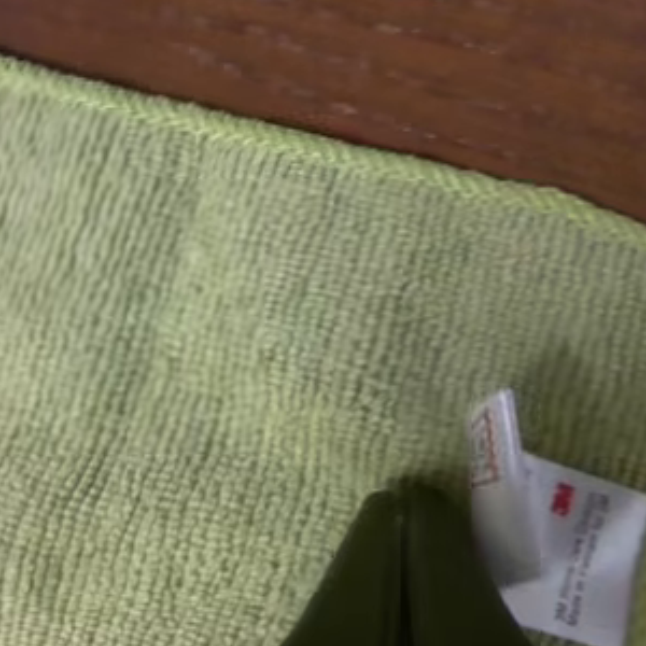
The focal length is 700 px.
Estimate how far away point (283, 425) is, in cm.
10.5
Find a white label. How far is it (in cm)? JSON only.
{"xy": [563, 548], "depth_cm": 9.5}
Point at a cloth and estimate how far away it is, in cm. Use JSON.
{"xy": [145, 334], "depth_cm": 11.0}
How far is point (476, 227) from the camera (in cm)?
10.5
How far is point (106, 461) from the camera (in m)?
0.11
